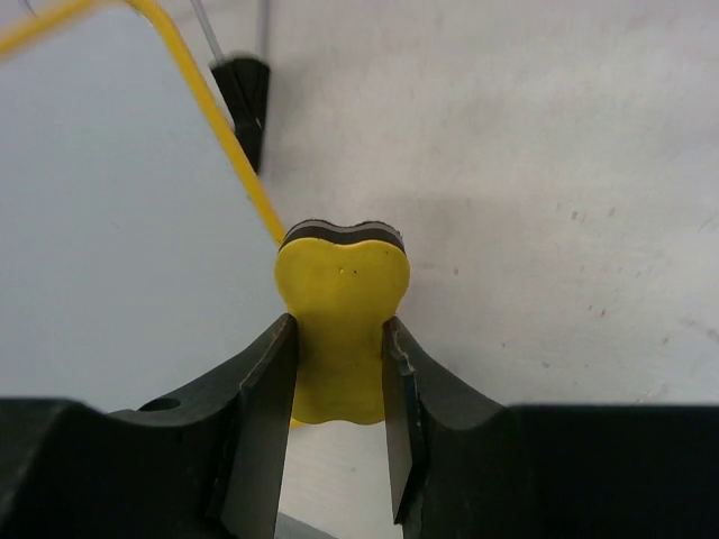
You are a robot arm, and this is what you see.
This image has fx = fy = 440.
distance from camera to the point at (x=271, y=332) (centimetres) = 12
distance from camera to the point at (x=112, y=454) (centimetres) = 4
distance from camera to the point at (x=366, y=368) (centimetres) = 14
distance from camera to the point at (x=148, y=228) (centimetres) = 18
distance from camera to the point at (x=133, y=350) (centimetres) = 20
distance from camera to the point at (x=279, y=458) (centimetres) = 12
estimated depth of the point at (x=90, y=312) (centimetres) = 19
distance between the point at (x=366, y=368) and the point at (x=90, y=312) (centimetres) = 13
